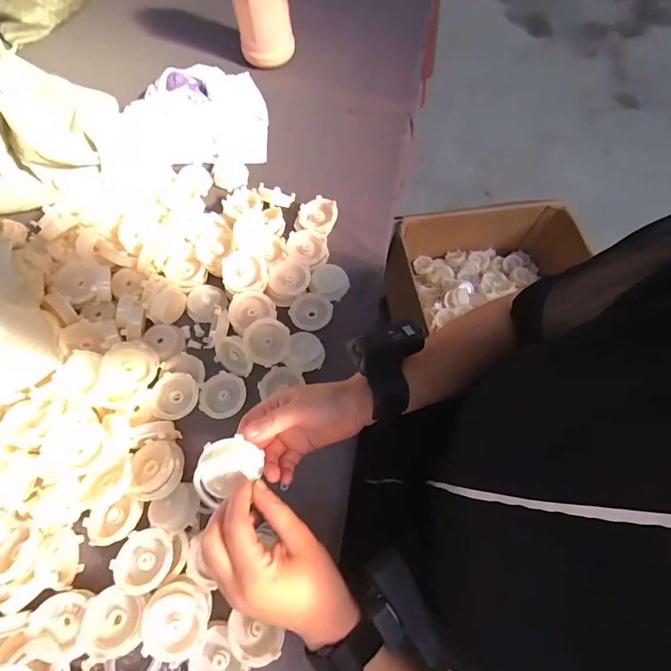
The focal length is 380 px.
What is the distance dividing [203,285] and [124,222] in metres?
0.143

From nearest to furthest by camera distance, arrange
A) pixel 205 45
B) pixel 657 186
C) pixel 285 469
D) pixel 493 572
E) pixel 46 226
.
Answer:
pixel 285 469, pixel 493 572, pixel 46 226, pixel 205 45, pixel 657 186

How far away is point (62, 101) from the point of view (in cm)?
60.4

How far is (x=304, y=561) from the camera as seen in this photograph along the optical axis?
0.267 meters

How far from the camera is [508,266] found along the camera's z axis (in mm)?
1100

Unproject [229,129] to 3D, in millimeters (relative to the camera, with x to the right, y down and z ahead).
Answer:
(-173, -337, 613)

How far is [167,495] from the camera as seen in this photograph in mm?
384

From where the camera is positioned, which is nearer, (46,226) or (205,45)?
(46,226)

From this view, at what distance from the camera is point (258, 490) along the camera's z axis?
294 millimetres

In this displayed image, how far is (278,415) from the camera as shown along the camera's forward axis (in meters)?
0.311

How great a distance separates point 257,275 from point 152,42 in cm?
67.3

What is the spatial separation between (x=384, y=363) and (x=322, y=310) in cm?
19.1

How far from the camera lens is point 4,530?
0.386 meters

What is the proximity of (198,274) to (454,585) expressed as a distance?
0.482 m

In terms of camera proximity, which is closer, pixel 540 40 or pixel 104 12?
pixel 104 12

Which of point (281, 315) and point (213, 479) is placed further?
point (281, 315)

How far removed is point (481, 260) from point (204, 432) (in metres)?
0.926

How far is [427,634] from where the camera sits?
26.3cm

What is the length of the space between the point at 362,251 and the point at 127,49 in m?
0.688

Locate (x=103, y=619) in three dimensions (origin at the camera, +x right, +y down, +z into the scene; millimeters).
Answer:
(-218, 267, 352)

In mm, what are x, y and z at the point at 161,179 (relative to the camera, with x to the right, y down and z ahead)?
(-266, -239, 573)

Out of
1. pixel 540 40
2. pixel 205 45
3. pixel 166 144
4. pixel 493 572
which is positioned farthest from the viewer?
pixel 540 40

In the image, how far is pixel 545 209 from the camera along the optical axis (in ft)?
3.246
